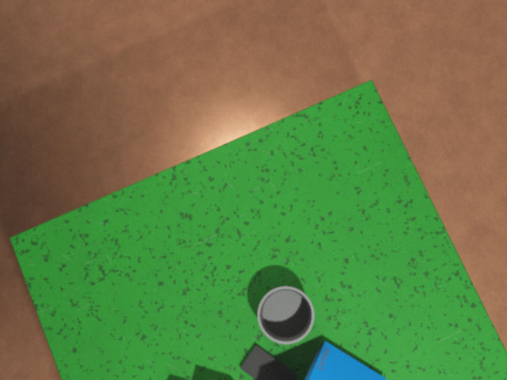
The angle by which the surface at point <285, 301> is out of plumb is 90°.
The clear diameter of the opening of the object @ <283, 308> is 76 mm.
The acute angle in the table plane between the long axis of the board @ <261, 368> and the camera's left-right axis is 36°.
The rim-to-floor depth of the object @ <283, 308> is 63 mm.
